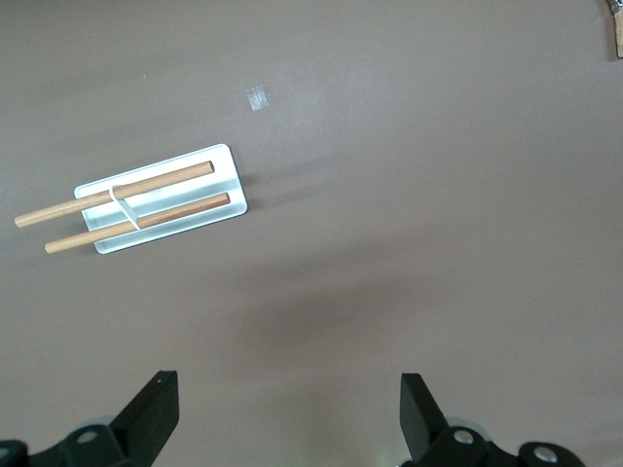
How much farther from the viewer is the point at column 18, row 335 than the point at column 142, row 22? ~82 mm
How much farther from the viewer is the point at column 16, row 278 than the point at column 408, row 436? ~448 mm
What distance is the white tray near column 229, row 180 from the camera at? ~555 mm
Length of the straight line joining the point at column 18, row 335 and the white tray near column 229, row 180? ~427 mm
What is the depth value of the point at column 345, row 35? ~524 mm
